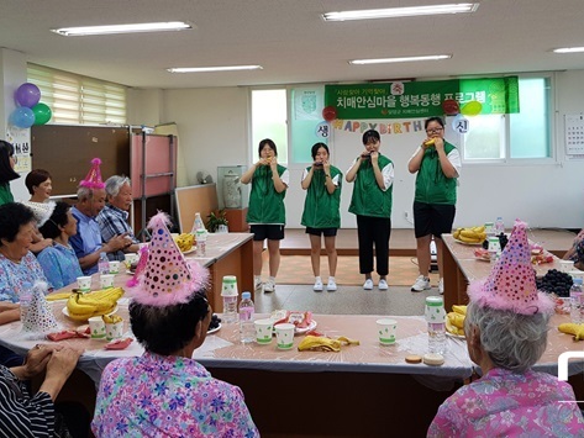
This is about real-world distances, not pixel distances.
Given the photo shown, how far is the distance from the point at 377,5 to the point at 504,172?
4.99 metres

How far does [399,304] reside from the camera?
16.8 ft

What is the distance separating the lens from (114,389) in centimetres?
140

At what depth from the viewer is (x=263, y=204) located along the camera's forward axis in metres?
5.63

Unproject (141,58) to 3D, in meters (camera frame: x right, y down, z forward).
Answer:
(-1.68, -1.80, 6.43)

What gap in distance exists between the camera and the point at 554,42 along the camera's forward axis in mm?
5967

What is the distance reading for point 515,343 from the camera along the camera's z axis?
52.6 inches

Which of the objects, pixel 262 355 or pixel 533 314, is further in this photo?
pixel 262 355

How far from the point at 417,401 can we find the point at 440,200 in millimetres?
3248

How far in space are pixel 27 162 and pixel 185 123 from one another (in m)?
3.58

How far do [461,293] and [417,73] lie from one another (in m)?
4.76

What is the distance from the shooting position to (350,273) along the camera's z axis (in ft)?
21.4

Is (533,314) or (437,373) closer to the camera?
(533,314)

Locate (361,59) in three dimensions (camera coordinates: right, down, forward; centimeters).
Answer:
(82, -190, 675)

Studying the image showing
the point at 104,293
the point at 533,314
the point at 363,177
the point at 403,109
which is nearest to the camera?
the point at 533,314

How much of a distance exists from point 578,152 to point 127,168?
6.47 meters

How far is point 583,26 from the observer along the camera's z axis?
5.19 meters

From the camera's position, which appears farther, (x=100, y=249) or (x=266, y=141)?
(x=266, y=141)

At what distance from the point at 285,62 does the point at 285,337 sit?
538 cm

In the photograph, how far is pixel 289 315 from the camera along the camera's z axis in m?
2.33

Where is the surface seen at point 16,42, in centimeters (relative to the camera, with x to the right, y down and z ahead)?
(-263, -169, 553)

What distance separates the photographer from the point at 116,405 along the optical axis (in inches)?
54.0

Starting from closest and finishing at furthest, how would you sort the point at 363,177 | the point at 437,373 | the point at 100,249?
the point at 437,373, the point at 100,249, the point at 363,177
